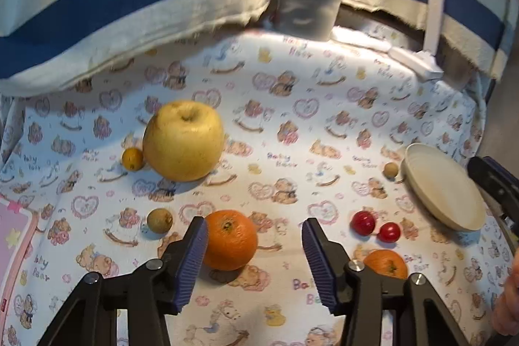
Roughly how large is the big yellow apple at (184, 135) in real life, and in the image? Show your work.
Actual span ≈ 8.7 cm
Endpoints: (178, 182), (189, 100)
Span in pixels = √((189 − 178)² + (182 − 100)²) = 83 px
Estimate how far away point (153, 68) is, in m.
0.23
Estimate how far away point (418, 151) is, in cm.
32.1
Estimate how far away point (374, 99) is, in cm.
28.6
